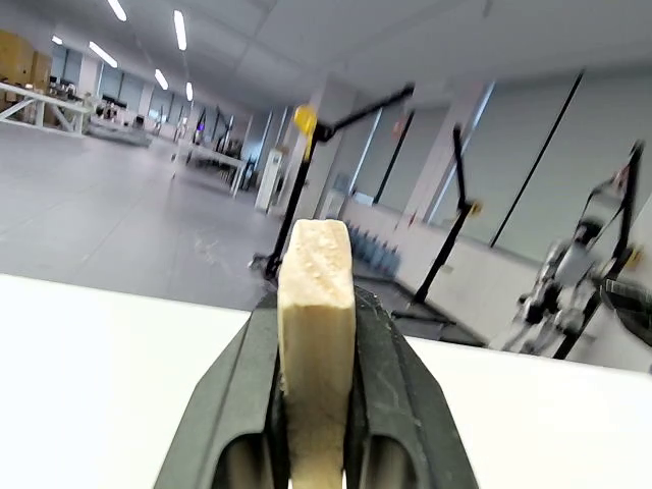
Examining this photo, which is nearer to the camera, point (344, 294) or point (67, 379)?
point (344, 294)

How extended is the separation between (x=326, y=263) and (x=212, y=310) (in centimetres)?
45.8

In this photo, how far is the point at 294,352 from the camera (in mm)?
59

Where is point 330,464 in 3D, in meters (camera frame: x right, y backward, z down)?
(0.001, -0.067, 0.043)

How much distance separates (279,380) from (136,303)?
17.92 inches

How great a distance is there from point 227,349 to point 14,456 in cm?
27.4

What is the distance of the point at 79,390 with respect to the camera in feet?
0.925

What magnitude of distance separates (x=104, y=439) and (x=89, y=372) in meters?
0.085

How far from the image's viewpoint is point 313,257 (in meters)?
0.070

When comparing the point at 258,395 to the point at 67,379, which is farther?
the point at 67,379

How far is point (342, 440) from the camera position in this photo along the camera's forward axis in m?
0.065

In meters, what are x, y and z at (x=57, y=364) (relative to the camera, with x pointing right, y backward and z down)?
(-0.261, -0.299, 0.094)

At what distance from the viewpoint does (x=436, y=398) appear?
57 mm

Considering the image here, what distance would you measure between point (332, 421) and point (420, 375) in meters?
0.020

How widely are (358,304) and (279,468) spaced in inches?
1.50

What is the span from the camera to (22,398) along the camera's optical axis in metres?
0.254

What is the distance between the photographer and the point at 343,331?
0.058m

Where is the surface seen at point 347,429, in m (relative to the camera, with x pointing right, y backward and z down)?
(0.004, -0.062, 0.033)

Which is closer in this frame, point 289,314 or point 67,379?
point 289,314

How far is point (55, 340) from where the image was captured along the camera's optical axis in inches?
12.81

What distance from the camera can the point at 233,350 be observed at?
0.065m
